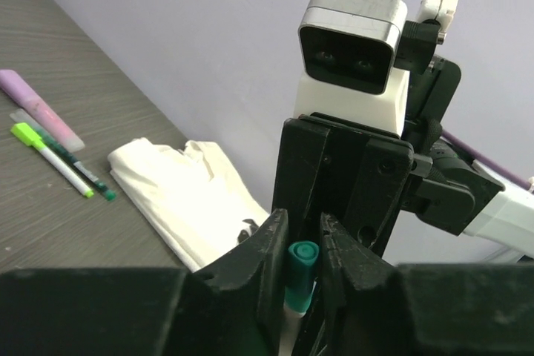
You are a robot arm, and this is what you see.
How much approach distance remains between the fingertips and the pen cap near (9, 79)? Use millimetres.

242

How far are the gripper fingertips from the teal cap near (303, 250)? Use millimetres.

26

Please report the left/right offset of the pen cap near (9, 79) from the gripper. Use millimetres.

344 to the left

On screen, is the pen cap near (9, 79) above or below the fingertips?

above

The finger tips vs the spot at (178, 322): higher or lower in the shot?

higher

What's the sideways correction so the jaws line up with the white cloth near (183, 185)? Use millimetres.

183 to the left

